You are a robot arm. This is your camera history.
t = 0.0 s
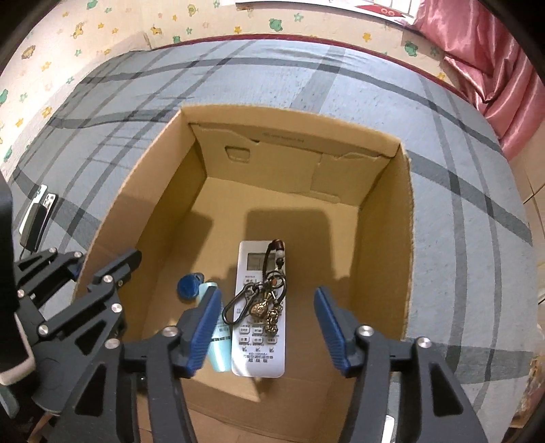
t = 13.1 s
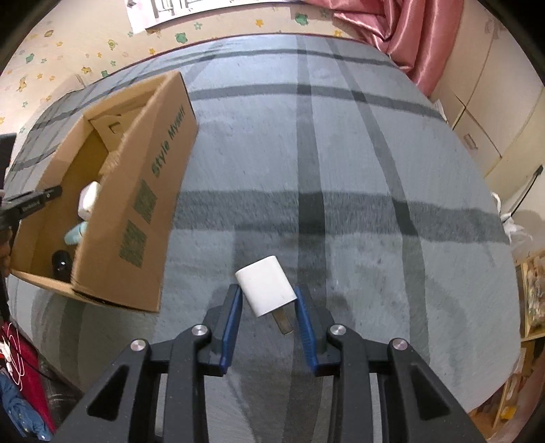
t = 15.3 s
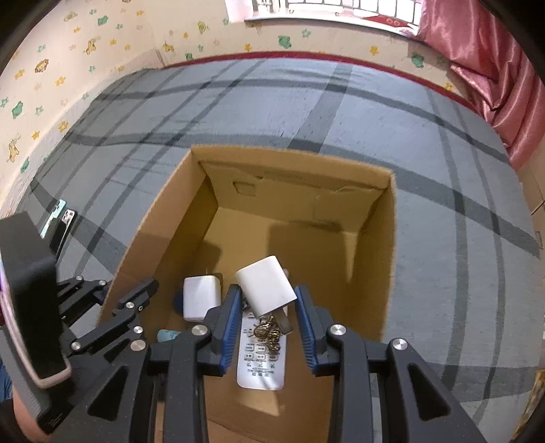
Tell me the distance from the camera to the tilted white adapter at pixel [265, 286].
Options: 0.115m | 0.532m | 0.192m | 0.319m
0.115m
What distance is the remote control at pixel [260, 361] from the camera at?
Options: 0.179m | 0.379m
0.179m
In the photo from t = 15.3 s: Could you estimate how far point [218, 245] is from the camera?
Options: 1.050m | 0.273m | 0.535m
0.273m
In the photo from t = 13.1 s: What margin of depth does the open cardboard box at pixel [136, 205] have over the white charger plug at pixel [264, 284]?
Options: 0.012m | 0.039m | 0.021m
0.039m
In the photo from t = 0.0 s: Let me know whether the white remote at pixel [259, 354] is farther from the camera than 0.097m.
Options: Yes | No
Yes
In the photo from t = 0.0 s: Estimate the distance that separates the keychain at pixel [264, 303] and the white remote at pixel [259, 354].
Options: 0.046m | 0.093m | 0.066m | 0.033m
0.046m
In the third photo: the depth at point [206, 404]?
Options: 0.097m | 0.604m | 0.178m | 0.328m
0.178m
